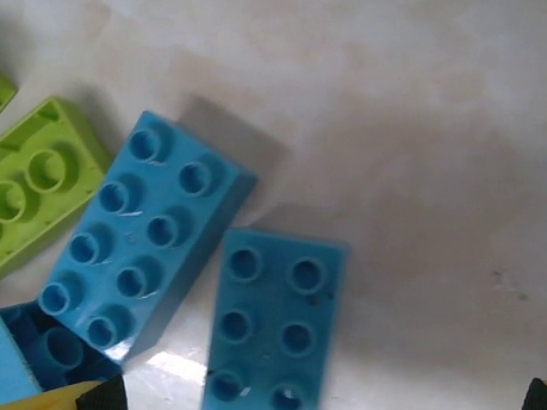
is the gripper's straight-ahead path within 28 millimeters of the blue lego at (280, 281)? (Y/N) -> Y.
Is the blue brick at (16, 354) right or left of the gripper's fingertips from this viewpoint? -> Left.
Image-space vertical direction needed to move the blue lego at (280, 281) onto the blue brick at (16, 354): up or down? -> Down.
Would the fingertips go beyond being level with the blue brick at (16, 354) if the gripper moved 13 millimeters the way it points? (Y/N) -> N.
